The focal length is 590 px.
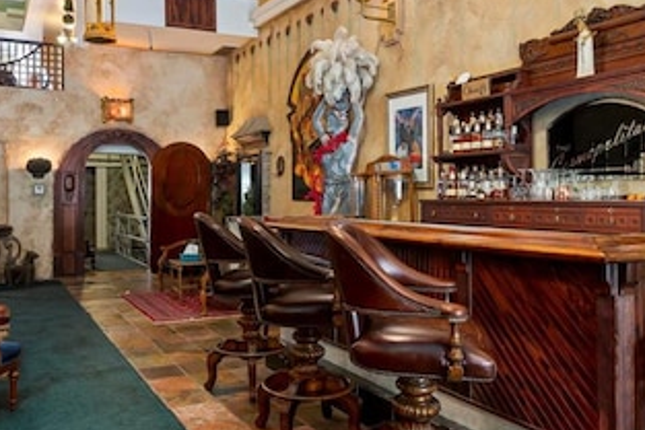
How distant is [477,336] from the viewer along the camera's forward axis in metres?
2.32

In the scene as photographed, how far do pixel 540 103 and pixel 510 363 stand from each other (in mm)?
2546

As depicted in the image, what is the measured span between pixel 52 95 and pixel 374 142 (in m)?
6.03

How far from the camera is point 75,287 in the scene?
8.84 m

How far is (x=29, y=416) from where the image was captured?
11.8 feet

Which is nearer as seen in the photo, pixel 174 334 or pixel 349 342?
pixel 349 342

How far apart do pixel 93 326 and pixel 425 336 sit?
4885 mm

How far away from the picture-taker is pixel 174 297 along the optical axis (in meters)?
7.77

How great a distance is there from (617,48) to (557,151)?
94cm

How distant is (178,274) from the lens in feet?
24.3

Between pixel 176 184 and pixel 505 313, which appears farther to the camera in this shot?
pixel 176 184

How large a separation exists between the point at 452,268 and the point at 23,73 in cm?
910

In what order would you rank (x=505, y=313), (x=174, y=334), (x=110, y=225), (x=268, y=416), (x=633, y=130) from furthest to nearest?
1. (x=110, y=225)
2. (x=174, y=334)
3. (x=633, y=130)
4. (x=268, y=416)
5. (x=505, y=313)

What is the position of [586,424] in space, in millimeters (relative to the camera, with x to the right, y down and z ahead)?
(1002, 801, 2364)

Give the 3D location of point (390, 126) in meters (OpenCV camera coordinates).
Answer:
(0.72, -0.97, 6.43)

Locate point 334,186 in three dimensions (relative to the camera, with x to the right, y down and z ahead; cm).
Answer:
(13, -34, 685)

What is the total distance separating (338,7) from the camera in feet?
24.5

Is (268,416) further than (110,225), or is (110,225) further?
(110,225)

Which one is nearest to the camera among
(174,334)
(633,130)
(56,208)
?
(633,130)

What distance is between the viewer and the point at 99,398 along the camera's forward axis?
3953 mm

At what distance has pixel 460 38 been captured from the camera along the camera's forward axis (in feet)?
18.1

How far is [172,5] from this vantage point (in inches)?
345

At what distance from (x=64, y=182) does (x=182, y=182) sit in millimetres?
2001
